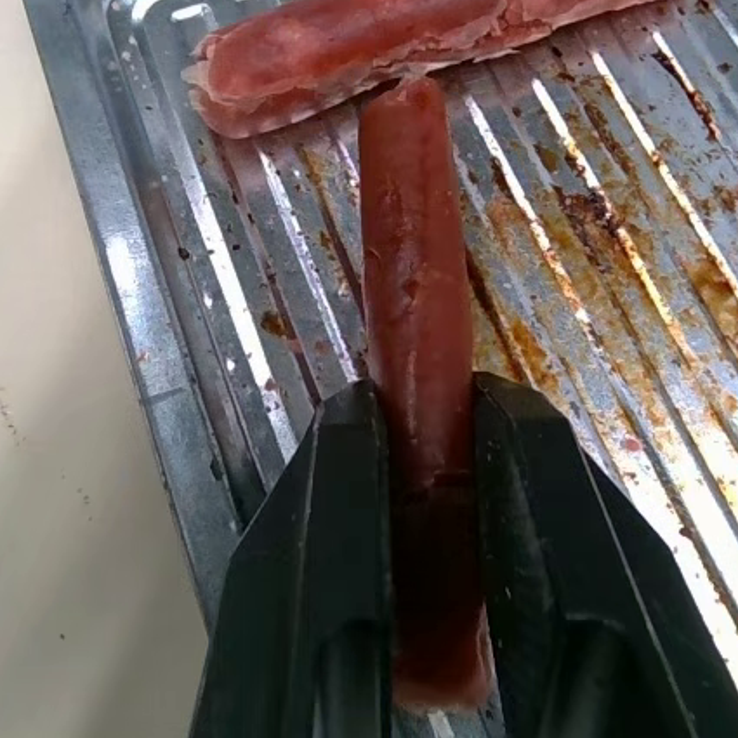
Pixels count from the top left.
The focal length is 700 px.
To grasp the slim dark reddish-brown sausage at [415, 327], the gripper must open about 0.013m.
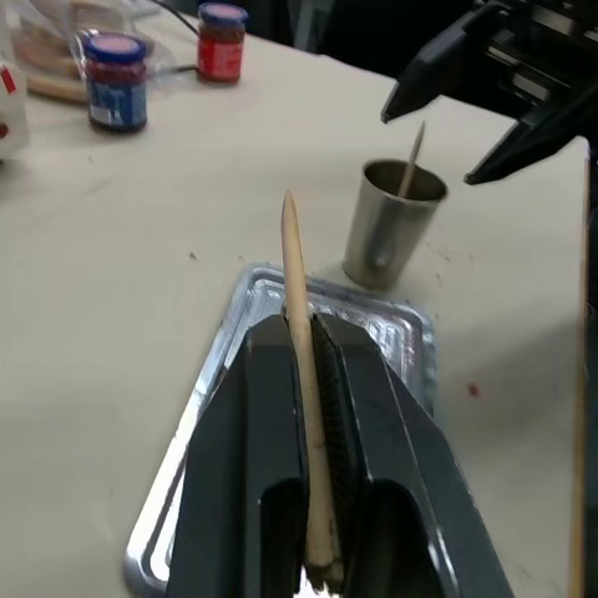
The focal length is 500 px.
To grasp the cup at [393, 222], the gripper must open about 0.052m.
